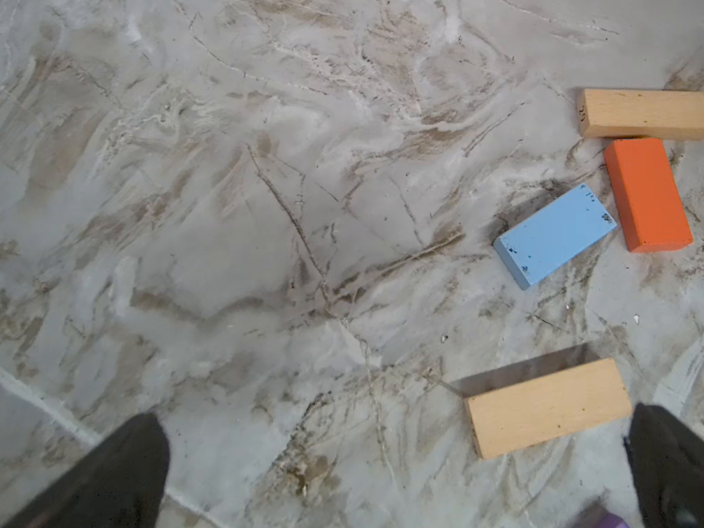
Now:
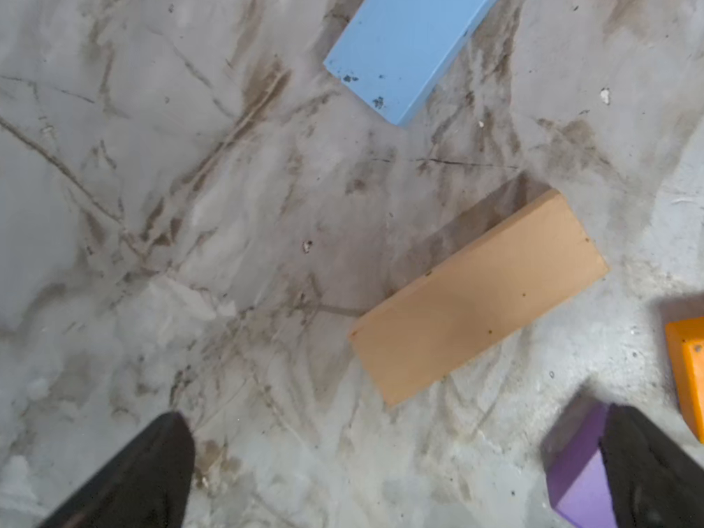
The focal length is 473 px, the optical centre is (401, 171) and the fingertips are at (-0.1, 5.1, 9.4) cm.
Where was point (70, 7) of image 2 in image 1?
[346, 148]
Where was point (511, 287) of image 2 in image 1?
[577, 402]
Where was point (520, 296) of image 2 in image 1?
[581, 409]
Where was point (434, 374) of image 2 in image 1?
[515, 446]
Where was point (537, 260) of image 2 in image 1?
[594, 391]
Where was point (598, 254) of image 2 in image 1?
[628, 400]
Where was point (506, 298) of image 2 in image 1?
[573, 408]
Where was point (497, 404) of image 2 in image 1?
[541, 494]
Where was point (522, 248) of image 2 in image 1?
[587, 380]
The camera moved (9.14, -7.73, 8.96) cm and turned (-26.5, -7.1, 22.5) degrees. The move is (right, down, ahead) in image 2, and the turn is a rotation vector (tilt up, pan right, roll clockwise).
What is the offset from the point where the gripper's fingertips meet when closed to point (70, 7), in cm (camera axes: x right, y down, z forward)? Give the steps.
In image 1: (346, 148)
Lens distortion: small
Corrected for the turn = (346, 148) rotated by (26.5, 7.1, -22.5) degrees = (349, -71)
Parallax in x = 349 - 70 = 279 px
Pixels from centre = 349 - 401 = -52 px
Depth = (focal length × move right - pixels from centre × move ahead) / parallax = (473 × 9.14 - (-52) × 8.96) / 279 = (4323.22 - (-465.92)) / 279 = 4789.14 / 279 = 17.2 cm
Right of the camera ≈ -12.0 cm
Down from the camera ≈ -5.6 cm
Offset = (right, down, depth) - fingertips = (-12.0, -5.6, 17.2) - (-0.1, 5.1, 9.4) = (-11.9, -10.7, 7.8) cm
If I closed now, would that point be between the fingertips? no
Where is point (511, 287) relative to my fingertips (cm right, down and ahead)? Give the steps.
In image 1: (577, 402)
Lens distortion: small, but non-square pixels can throw off triangulation
Estimated depth ≈ 13.4 cm
Right of the camera ≈ 3.1 cm
Down from the camera ≈ 3.1 cm
Offset = (right, down, depth) - fingertips = (3.1, 3.1, 13.4) - (-0.1, 5.1, 9.4) = (3.2, -2.0, 4.0) cm
If I closed now, would that point be between the fingertips? no
